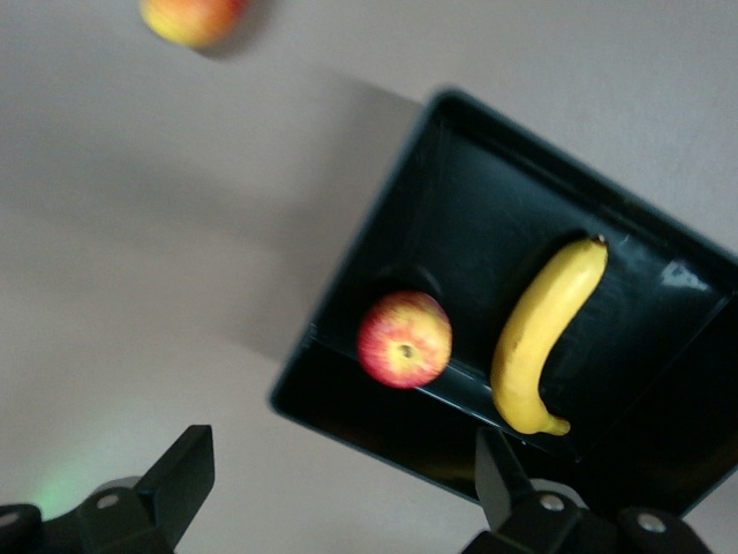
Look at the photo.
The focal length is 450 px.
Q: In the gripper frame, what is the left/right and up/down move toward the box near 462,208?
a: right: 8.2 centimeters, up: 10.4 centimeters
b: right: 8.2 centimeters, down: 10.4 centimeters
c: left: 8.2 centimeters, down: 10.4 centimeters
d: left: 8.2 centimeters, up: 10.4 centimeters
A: a: right: 8.2 centimeters, up: 10.4 centimeters
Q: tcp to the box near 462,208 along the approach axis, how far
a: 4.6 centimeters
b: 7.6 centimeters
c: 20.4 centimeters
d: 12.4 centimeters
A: c: 20.4 centimeters
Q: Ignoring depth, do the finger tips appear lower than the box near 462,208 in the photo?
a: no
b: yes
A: b: yes
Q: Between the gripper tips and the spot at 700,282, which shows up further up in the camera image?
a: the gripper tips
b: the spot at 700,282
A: b: the spot at 700,282
